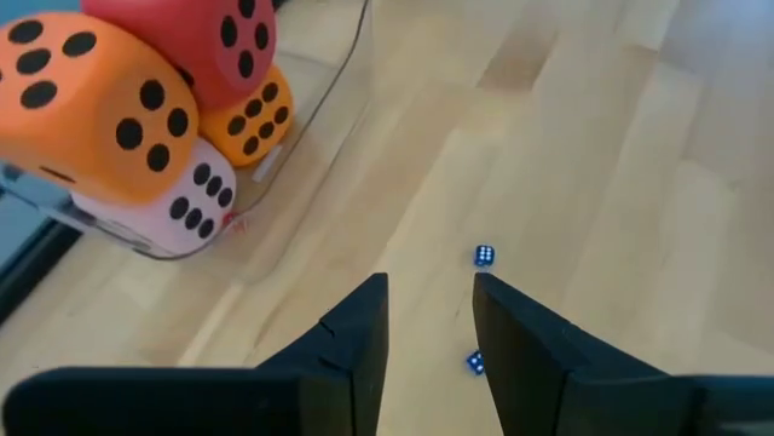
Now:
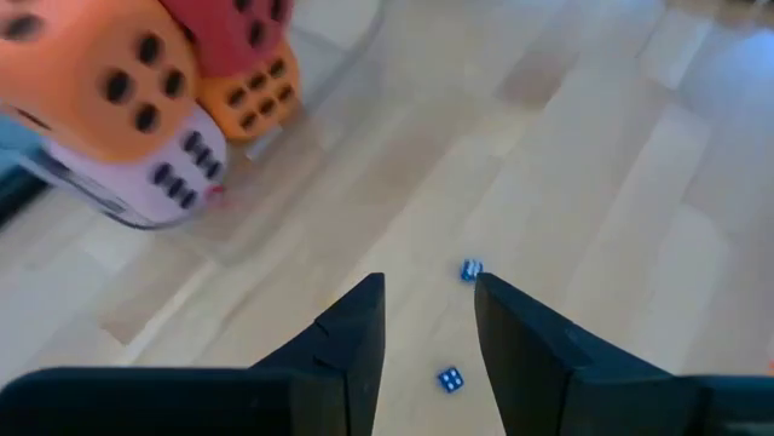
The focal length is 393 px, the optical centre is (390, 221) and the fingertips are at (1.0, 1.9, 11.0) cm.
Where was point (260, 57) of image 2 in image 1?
[253, 85]
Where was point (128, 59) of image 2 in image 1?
[134, 107]
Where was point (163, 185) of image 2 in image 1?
[183, 219]
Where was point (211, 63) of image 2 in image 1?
[208, 98]
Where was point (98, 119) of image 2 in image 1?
[115, 166]
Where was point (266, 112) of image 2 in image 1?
[266, 134]
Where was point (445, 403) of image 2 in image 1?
[475, 384]
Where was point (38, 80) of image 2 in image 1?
[58, 139]
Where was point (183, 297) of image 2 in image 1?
[215, 319]
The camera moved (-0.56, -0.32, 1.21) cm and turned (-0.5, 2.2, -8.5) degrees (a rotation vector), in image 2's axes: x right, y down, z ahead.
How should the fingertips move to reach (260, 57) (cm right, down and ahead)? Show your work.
In image 1: (253, 85)
Lens distortion: small
Corrected for the turn = (253, 85) rotated by (0.5, -2.2, 8.5) degrees = (258, 59)
Disparity in x = 258 - 260 = -2 px, too small to triangulate
Depth by eye ~ 24.0 cm
Right of the camera = (x - centre x) * depth / focal length = (260 - 390) * 24.0 / 393 = -7.9 cm
Down from the camera = (y - centre y) * depth / focal length = (57 - 221) * 24.0 / 393 = -10.0 cm
Offset = (right, down, depth) - fingertips = (-7.9, -10.0, 24.0) - (1.0, 1.9, 11.0) = (-8.9, -11.9, 13.0) cm
Would the fingertips close on that exact spot? no
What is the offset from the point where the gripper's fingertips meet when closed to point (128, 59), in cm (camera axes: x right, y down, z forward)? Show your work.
In image 1: (134, 107)
Lens distortion: small
Corrected for the turn = (134, 107) rotated by (0.5, -2.2, 8.5) degrees = (132, 62)
Disparity in x = 132 - 128 = 4 px, too small to triangulate
Depth by eye ~ 18.4 cm
Right of the camera ~ -12.4 cm
Down from the camera ~ -7.7 cm
Offset = (right, down, depth) - fingertips = (-12.4, -7.7, 18.4) - (1.0, 1.9, 11.0) = (-13.4, -9.6, 7.4) cm
Would the fingertips close on that exact spot? no
